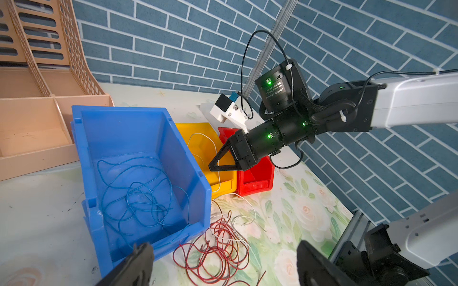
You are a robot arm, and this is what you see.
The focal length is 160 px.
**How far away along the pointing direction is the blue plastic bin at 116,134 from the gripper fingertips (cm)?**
23.1 cm

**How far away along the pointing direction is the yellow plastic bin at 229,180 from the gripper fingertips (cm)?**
24.2 cm

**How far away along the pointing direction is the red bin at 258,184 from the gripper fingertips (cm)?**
26.8 cm

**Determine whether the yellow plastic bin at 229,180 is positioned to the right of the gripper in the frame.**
yes

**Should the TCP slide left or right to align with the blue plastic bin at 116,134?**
left

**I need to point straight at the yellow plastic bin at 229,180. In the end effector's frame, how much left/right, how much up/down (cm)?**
right: 1.4 cm and down: 13.2 cm

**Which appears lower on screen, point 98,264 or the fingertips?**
point 98,264

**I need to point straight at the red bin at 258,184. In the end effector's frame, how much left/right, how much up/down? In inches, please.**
right: 3.5 in and down: 6.4 in

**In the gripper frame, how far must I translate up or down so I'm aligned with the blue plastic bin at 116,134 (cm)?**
down: 2.2 cm

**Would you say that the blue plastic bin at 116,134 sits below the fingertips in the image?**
no

